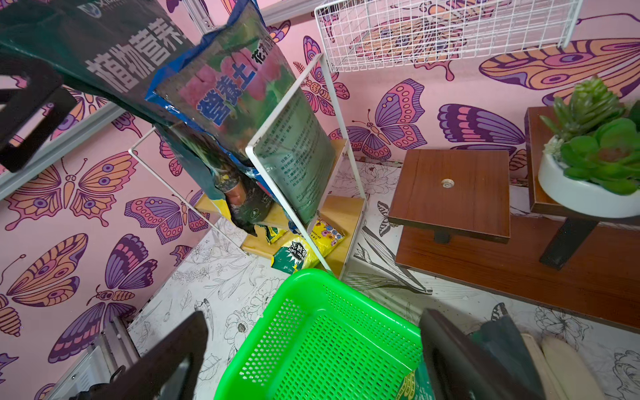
Please give the horizontal and the vertical move that line up the jaws with the green basket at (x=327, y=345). Answer: right: 23 millimetres / down: 330 millimetres
Fingertips to the small yellow-green packet at (x=294, y=257), what's the distance? Answer: 405 millimetres
